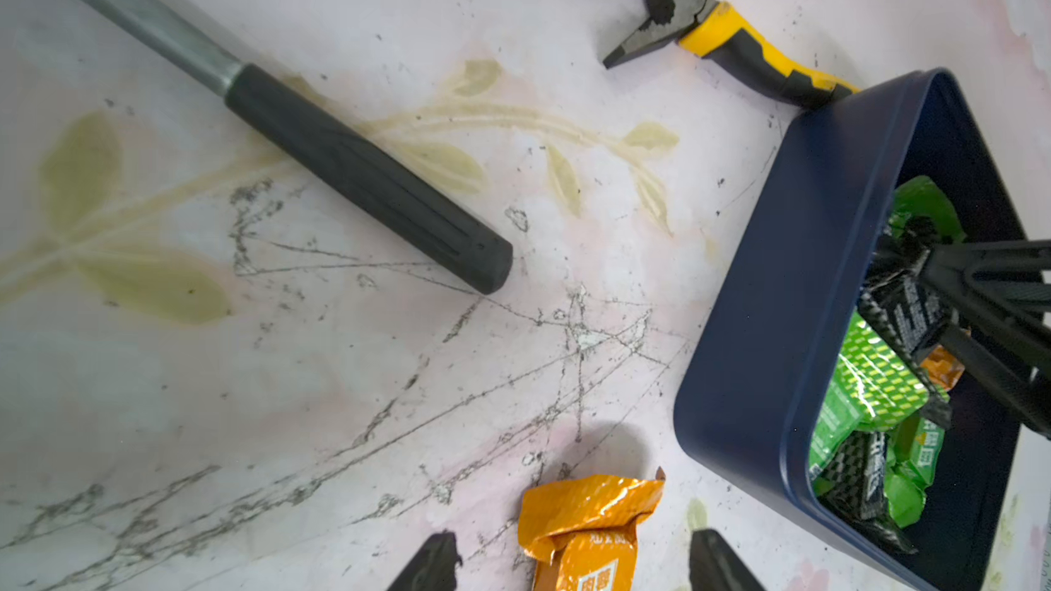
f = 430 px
Not the length, the width: how wide is the black-gripped handle located at column 315, row 138, in cm? 1.6cm
Range to the navy storage box located at column 899, row 132, in cm? 16.7cm
Depth to the black-gripped handle located at column 315, row 138, please. Answer in cm. 10.9cm
